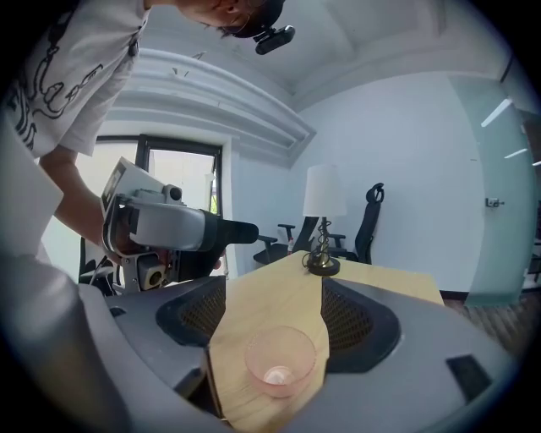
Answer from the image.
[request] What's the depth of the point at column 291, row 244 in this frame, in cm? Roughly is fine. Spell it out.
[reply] One hundred thirty-three centimetres.
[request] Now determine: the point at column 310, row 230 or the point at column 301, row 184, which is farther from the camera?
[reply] The point at column 301, row 184.
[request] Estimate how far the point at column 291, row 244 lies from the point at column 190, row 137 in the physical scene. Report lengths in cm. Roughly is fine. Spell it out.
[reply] One hundred sixty-two centimetres.
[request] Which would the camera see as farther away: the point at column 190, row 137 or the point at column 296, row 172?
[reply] The point at column 296, row 172.
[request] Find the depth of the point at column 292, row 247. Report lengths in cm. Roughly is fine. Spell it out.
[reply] One hundred thirty-three centimetres.
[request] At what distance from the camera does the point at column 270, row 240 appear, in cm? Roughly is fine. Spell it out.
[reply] One hundred fourteen centimetres.
